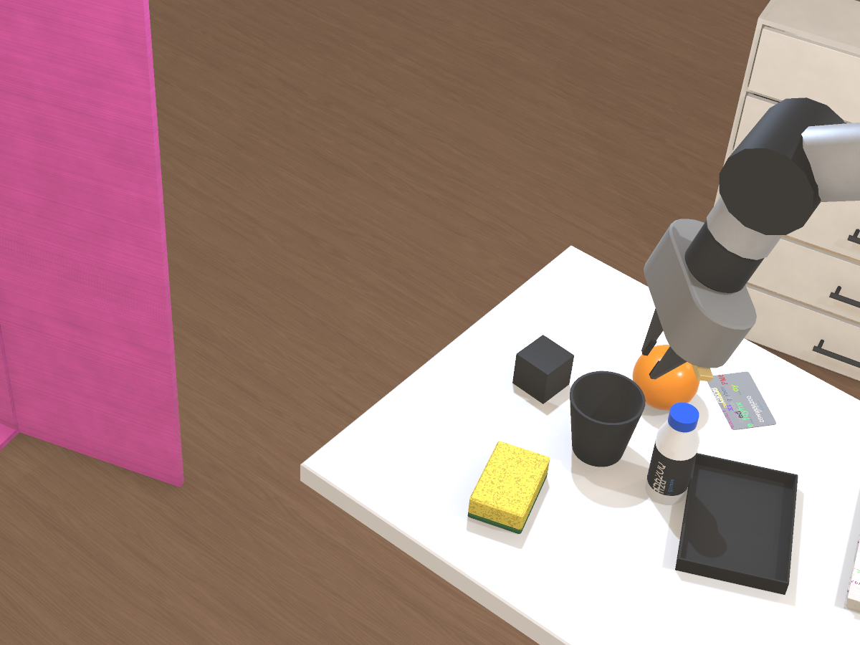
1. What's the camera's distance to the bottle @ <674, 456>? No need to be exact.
5ft
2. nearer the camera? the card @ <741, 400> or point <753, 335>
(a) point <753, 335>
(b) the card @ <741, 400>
(b)
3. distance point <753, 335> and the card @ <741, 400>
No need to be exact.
5ft
